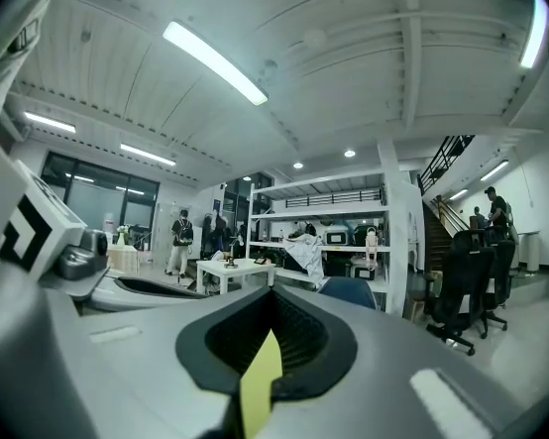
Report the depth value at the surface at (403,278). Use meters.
1.41 m
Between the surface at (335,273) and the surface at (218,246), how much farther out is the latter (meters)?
3.13 m
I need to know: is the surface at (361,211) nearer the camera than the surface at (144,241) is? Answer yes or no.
yes
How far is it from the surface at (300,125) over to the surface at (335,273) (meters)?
2.20 m
